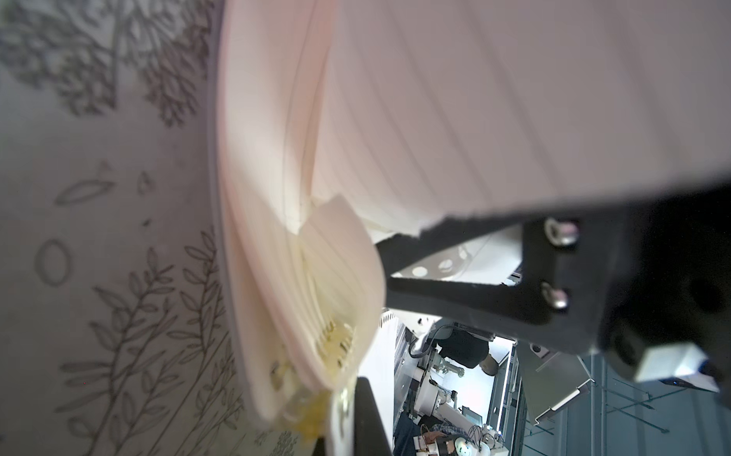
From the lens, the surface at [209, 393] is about 7.9 cm away.
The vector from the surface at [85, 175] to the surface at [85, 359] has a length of 3.3 cm.
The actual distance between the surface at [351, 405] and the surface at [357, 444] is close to 1.2 cm.
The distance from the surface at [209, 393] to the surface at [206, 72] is 8.4 cm.
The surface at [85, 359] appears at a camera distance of 4.7 cm.
